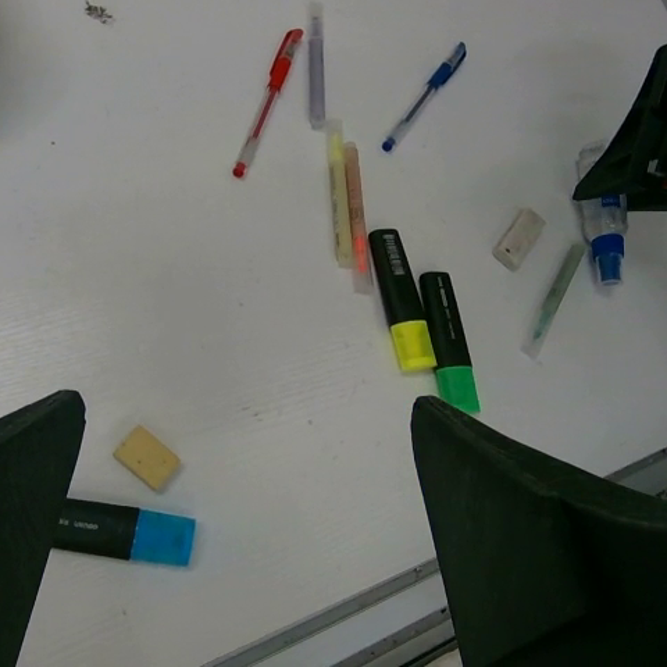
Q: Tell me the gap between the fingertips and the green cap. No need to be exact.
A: 25 cm
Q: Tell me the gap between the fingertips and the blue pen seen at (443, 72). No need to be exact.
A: 43 cm
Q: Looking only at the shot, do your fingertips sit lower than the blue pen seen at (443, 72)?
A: yes
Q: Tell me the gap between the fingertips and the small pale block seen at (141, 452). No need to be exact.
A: 17 cm
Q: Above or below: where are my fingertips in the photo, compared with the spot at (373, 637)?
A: above
